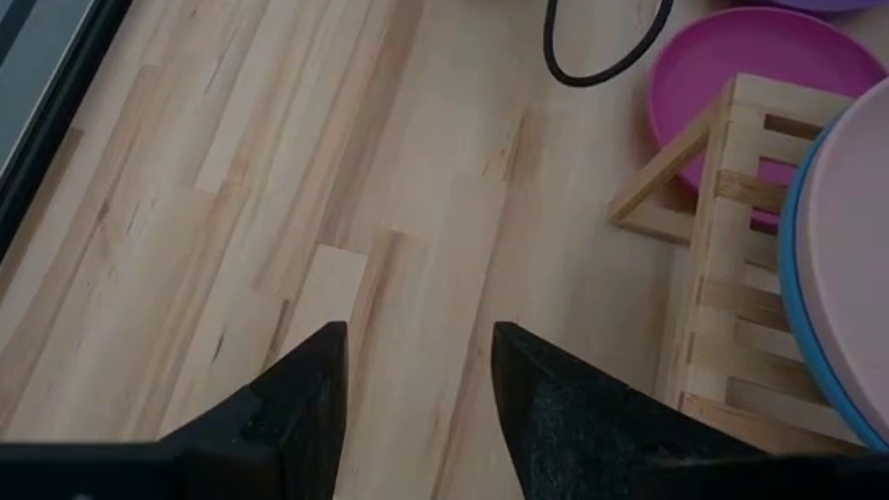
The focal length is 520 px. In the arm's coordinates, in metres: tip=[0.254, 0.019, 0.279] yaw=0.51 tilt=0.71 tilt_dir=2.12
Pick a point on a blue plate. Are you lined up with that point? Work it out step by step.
Blue plate: at (801, 325)
Where the gripper would land if lowered straight down: (412, 427)
Gap right in the image ≈ 0.145 m
Gap up in the image ≈ 0.024 m
Image right, in the arm's axes = (cos(yaw), sin(yaw)) = (cos(0.51), sin(0.51)) = (0.873, 0.488)
Image up, in the arm's axes = (-sin(yaw), cos(yaw)) = (-0.488, 0.873)
Move = gap right × image right + gap up × image up = 0.145 × (0.873, 0.488) + 0.024 × (-0.488, 0.873) = (0.115, 0.092) m
Target = tip + move = (0.254, 0.019) + (0.115, 0.092) = (0.369, 0.111) m
Distance to move = √(0.115² + 0.092²) = 0.147 m
Lined up (within 0.02 m)? 0.147 ≥ 0.02, so no
